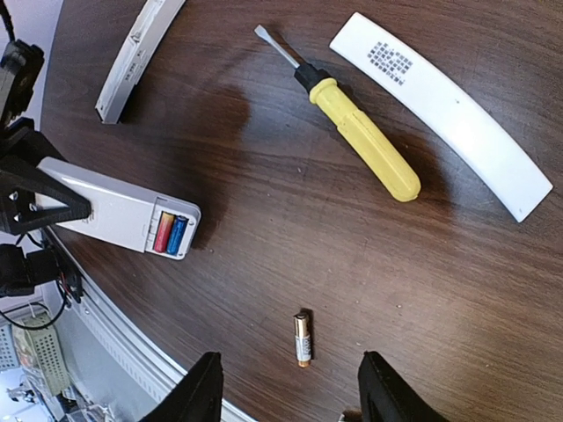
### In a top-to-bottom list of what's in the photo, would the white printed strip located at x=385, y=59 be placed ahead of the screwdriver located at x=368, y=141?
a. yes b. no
a

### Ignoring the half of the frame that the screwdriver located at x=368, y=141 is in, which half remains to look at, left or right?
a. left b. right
a

